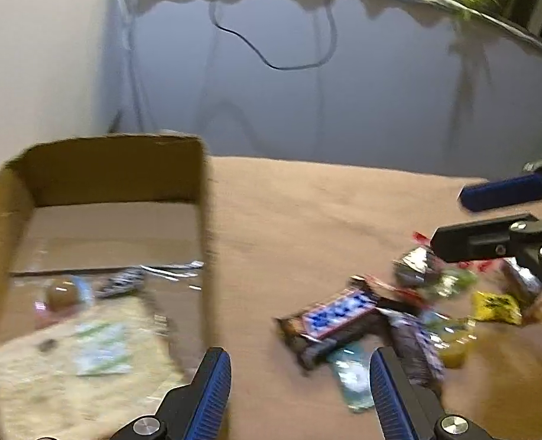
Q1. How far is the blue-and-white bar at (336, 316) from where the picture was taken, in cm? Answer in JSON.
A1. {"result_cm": 21.8}

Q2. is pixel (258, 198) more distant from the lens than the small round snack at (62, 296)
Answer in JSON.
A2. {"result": true}

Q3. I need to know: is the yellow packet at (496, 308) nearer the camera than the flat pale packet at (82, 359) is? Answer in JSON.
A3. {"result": false}

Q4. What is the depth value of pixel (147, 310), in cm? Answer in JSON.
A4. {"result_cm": 18.5}

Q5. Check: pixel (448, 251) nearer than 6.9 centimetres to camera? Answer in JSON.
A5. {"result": false}

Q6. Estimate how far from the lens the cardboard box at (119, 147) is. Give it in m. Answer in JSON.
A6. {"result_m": 0.267}

